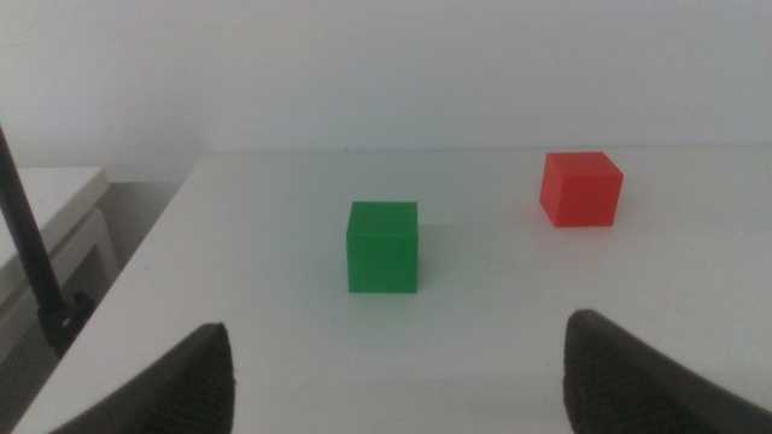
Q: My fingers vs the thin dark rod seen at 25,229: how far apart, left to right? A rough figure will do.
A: 25 centimetres left
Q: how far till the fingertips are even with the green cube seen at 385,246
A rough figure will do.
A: About 25 centimetres
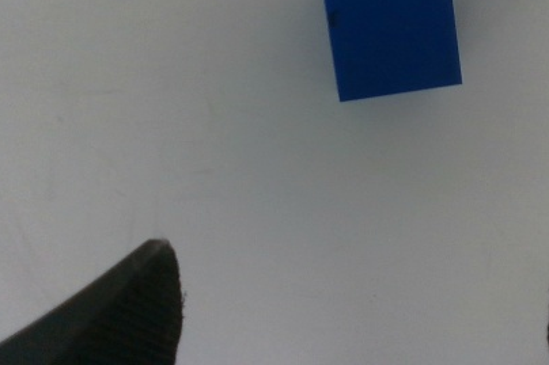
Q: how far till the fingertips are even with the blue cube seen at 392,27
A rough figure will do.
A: About 13 centimetres
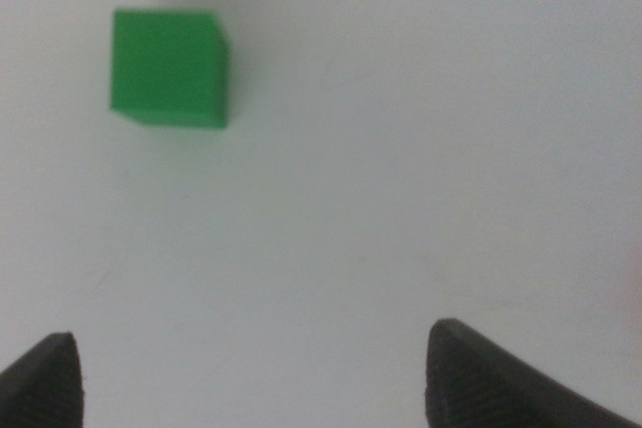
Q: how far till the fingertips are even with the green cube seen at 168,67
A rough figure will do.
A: About 18 centimetres
